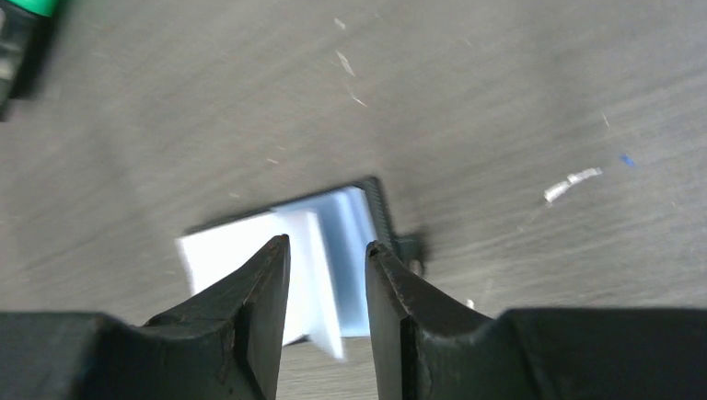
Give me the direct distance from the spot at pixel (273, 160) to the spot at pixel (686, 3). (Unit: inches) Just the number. 9.4
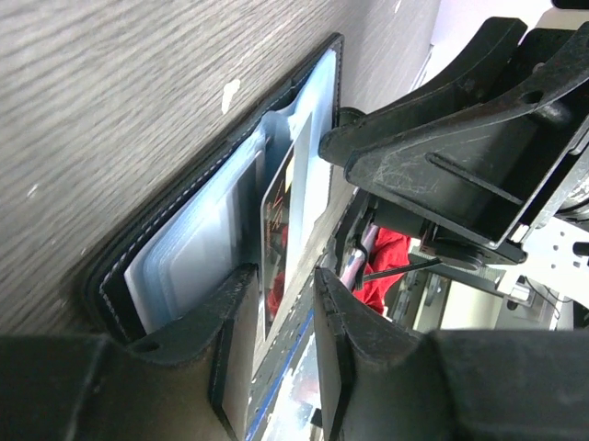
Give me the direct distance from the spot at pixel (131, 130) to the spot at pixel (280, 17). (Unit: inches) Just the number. 2.8
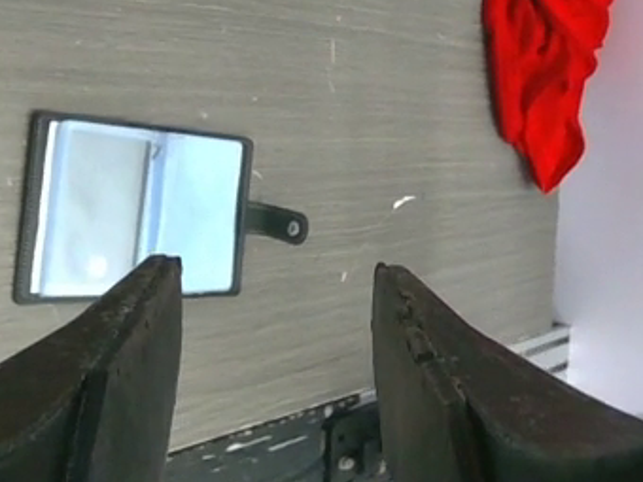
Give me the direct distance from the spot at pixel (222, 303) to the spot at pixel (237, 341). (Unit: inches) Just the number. 1.2
